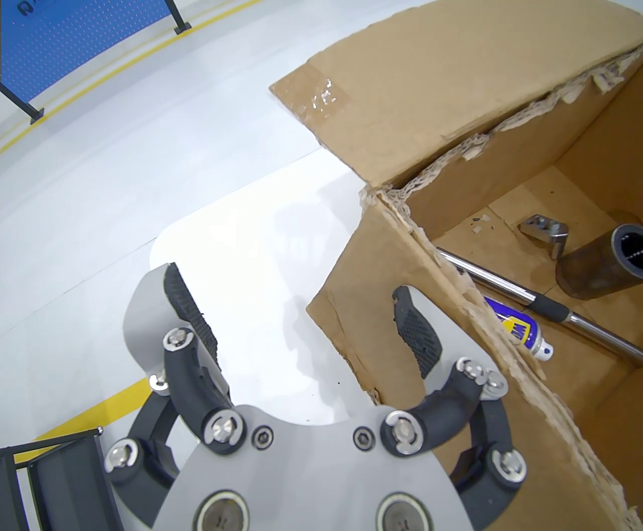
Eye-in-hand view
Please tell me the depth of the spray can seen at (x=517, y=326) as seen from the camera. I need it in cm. 18.9 centimeters.
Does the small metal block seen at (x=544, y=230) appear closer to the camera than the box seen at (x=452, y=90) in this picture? No.
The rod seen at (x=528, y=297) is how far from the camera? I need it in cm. 22.7 centimeters.
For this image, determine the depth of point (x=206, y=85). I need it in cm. 148.6 centimeters.
